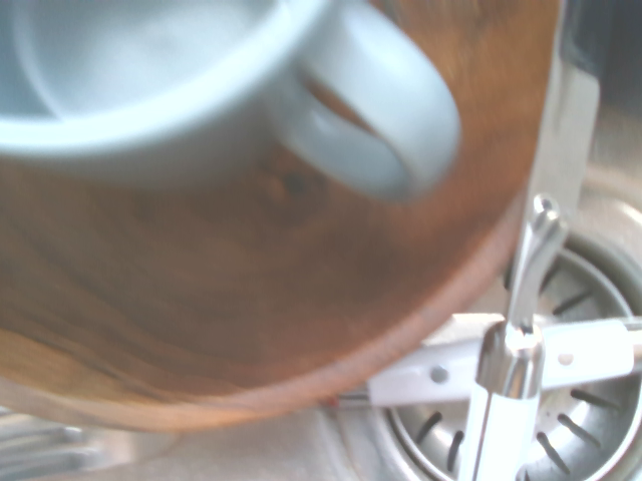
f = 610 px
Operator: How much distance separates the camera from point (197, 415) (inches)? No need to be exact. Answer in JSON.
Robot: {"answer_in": 5}
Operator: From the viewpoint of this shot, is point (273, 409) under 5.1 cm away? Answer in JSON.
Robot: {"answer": false}
